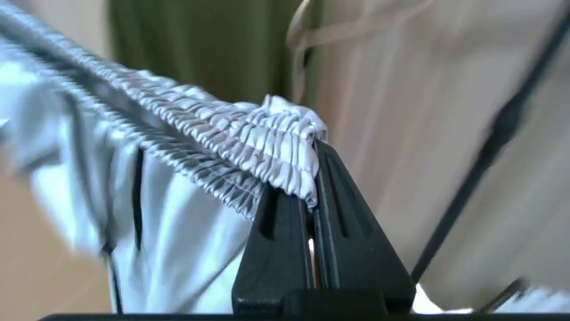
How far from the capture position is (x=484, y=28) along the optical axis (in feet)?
1.693

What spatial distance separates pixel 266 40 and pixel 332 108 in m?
0.219

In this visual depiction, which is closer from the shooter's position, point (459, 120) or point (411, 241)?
point (459, 120)

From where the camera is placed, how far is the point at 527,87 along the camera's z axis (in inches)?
21.30

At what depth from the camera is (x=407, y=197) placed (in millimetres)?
769

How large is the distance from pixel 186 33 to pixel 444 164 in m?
0.631

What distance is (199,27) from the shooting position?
21.78 inches

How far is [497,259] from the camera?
30.11 inches

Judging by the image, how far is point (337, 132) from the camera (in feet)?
2.435

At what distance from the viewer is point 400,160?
0.717 metres

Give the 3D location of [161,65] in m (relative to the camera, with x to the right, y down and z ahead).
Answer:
(-0.228, -0.177, 0.537)

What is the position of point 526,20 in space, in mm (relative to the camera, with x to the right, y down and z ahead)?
(414, -238, 489)

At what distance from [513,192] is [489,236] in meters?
0.151

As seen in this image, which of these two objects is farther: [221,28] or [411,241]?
[411,241]

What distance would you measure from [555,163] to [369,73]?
0.424 m

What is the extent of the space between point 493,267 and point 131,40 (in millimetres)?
1016

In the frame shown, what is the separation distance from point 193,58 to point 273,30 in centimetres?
19.3

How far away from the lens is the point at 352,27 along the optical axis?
591 millimetres

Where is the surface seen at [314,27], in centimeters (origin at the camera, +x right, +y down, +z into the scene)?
(6.6, -28.5, 61.7)

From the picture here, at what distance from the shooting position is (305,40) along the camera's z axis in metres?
0.639
